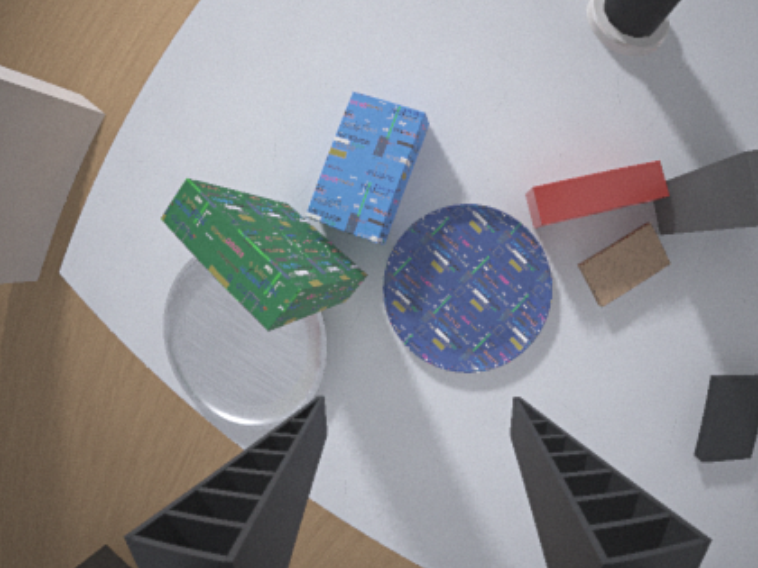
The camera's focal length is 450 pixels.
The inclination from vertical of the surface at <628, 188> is 90 degrees.
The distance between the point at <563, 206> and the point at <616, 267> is 9 cm.
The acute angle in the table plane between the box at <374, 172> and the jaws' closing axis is 70 degrees.
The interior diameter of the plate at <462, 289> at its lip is 16 cm.
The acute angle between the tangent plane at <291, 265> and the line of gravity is 0 degrees.
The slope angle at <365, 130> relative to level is 0 degrees.
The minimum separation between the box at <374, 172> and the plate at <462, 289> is 1 cm.
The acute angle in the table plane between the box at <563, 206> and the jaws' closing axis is 14 degrees.
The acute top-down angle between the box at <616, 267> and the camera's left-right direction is 31 degrees.
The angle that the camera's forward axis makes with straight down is 12 degrees.
